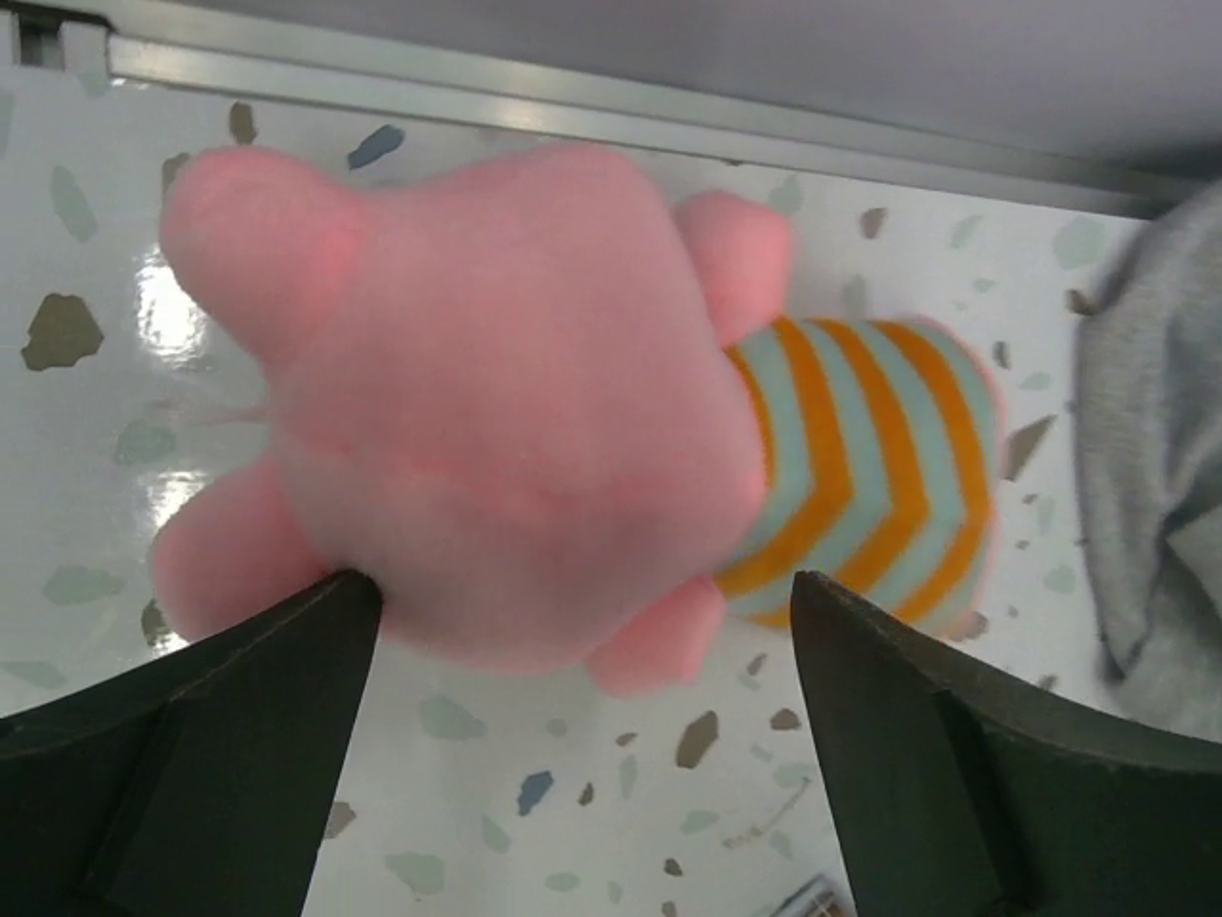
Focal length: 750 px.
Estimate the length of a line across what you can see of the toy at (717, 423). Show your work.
Real size: about 15.4 cm
Endpoints: (265, 408), (994, 433)
Apparent size = sqrt((994 - 265)^2 + (433 - 408)^2) = 729 px
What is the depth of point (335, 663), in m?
0.125
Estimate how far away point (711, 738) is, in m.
0.250
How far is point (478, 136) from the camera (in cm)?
20.2
